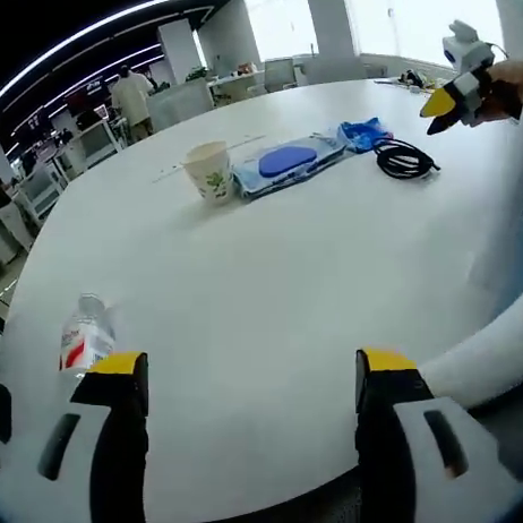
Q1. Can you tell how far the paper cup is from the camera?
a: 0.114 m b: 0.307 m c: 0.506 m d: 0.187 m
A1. b

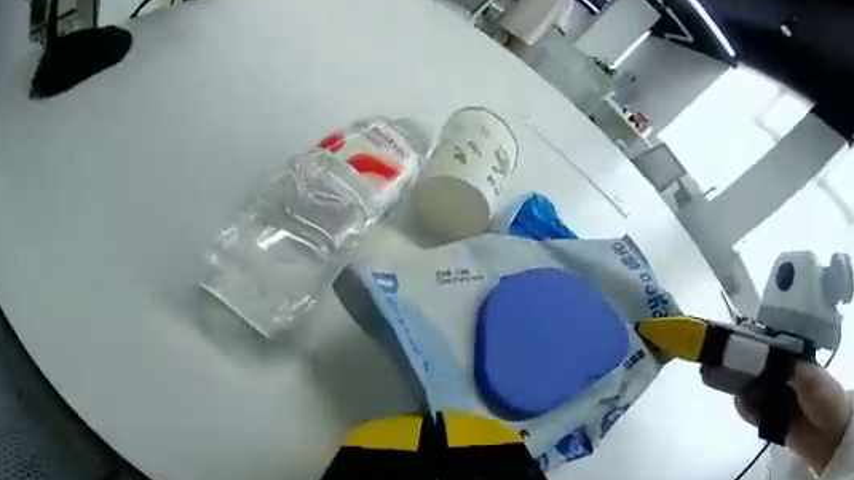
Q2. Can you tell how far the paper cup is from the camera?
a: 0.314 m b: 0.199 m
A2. b

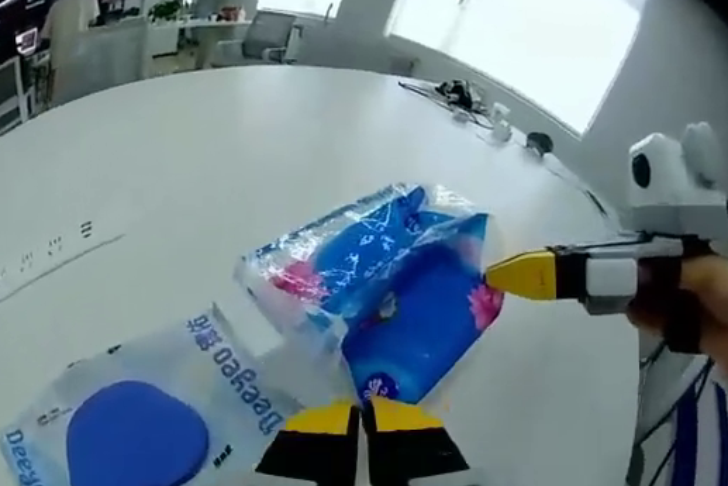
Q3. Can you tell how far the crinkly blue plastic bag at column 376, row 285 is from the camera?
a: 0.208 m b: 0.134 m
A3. b

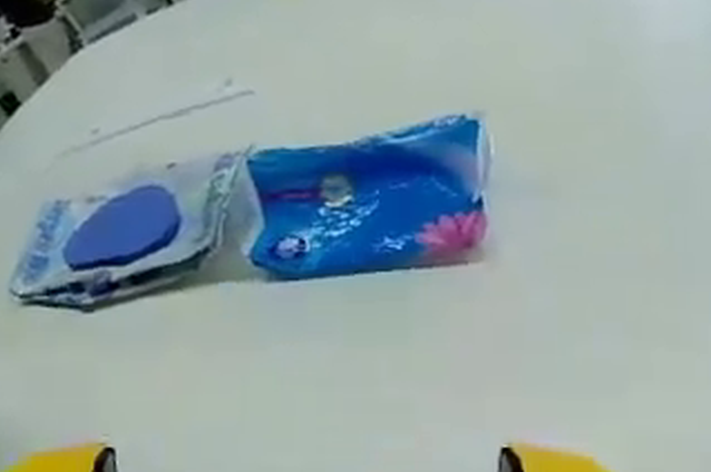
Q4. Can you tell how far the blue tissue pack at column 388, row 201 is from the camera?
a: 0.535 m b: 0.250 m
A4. b

